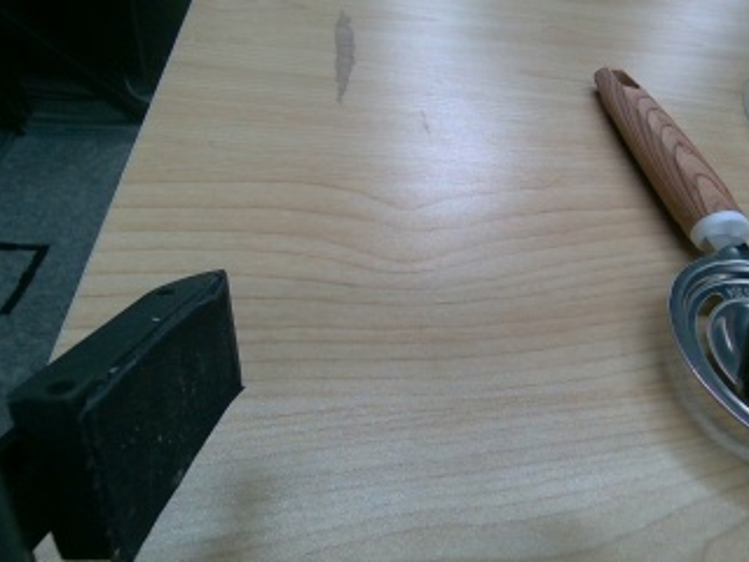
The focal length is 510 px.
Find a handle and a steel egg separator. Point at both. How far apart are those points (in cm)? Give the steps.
Handle: pixel (691, 190), depth ~ 17.8 cm
Steel egg separator: pixel (712, 293), depth ~ 15.7 cm
Difference in the image plane ~ 3.6 cm
Depth difference = 17.8 - 15.7 = 2.1 cm
Straight-line distance = sqrt(difference in the image plane**2 + depth difference**2) = sqrt(3.6**2 + 2.1**2) = 4.2 cm
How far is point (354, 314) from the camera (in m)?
0.144
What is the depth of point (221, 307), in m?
0.083
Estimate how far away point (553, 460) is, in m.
0.124
